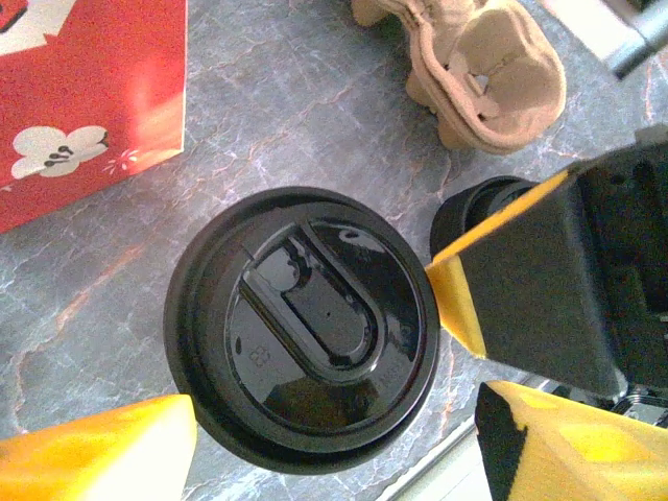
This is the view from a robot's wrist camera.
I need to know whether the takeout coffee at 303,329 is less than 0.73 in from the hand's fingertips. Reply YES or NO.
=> NO
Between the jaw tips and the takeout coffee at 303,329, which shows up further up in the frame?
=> the takeout coffee at 303,329
